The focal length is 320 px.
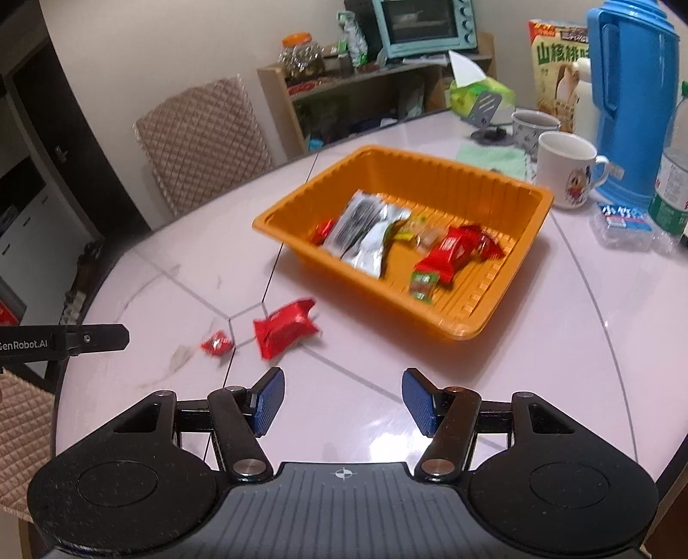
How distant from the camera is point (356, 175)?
423 mm

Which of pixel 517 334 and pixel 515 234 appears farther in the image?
pixel 515 234

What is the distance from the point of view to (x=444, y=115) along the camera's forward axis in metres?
0.632

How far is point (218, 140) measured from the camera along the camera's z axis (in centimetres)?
100.2

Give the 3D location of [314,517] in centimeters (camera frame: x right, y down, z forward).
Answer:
(-0.5, 3.6, 4.4)

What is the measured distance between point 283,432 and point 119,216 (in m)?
3.119

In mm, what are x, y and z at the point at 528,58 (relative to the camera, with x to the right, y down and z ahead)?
(706, -914, 817)

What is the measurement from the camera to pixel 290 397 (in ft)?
0.912

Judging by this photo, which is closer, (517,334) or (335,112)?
(517,334)

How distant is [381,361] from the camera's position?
0.281m

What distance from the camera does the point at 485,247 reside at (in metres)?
0.316

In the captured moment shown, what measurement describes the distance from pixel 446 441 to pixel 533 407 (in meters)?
0.033

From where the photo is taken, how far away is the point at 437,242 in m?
0.346

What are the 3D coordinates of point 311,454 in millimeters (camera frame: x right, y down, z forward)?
(-27, 128, 239)

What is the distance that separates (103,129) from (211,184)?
0.603 m

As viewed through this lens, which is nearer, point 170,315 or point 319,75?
point 170,315

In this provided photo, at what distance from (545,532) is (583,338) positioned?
28.2 cm

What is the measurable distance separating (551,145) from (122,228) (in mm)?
3235

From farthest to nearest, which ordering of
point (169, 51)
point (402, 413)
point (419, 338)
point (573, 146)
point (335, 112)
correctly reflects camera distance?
point (335, 112)
point (169, 51)
point (573, 146)
point (419, 338)
point (402, 413)

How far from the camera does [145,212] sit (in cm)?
126.4

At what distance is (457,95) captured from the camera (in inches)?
22.55

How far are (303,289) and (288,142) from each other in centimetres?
104.0

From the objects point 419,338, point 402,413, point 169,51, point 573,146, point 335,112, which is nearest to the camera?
point 402,413
